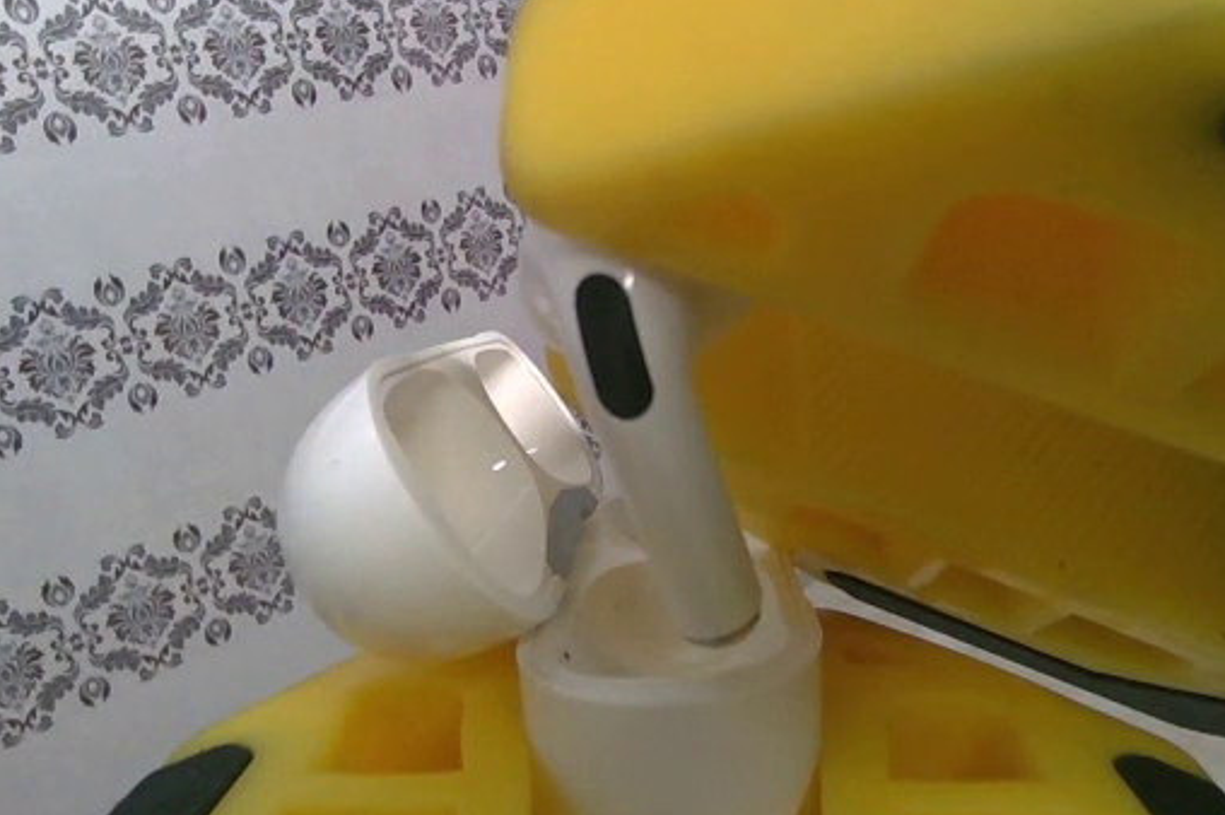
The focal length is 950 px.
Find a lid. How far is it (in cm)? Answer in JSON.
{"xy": [464, 579], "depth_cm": 5.9}
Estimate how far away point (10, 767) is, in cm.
44.4
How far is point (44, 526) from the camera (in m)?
0.45
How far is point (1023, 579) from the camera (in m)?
0.07
